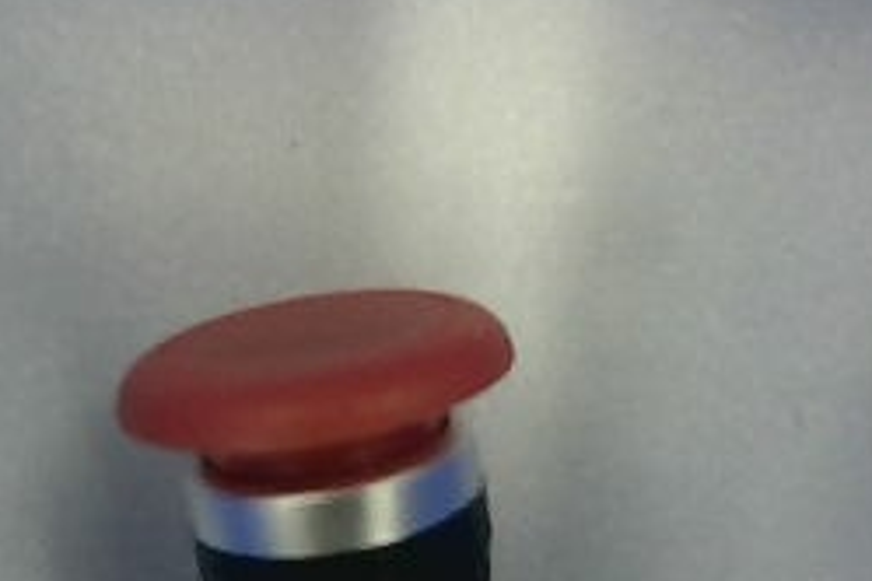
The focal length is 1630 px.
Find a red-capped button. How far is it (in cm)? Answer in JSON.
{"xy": [316, 390], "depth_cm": 14.6}
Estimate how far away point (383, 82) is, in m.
0.17
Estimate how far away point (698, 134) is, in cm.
17.7
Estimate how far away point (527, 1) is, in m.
0.17
